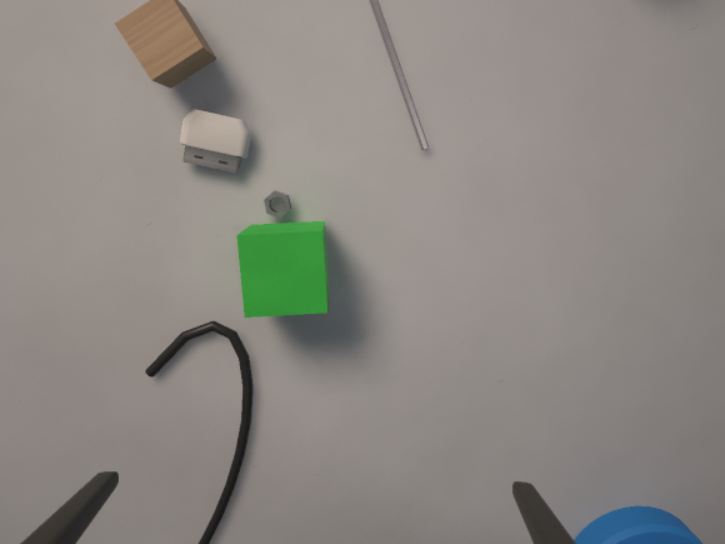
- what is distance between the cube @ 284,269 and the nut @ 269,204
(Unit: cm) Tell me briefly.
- Straight-line distance, the cube @ 284,269 to the nut @ 269,204: 4.6 cm.
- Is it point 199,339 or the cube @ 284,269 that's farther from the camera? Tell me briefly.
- Of point 199,339 and the cube @ 284,269, the more distant from the viewpoint is point 199,339.
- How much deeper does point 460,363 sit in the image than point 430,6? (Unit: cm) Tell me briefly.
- The front-to-back separation from point 430,6 back to point 460,363 is 4.2 cm.
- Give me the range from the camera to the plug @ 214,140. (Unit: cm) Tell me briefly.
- The plug @ 214,140 is at a depth of 27.1 cm.
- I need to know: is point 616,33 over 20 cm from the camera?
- yes
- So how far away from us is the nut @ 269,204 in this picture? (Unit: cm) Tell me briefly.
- From the lens, the nut @ 269,204 is about 28.3 cm away.
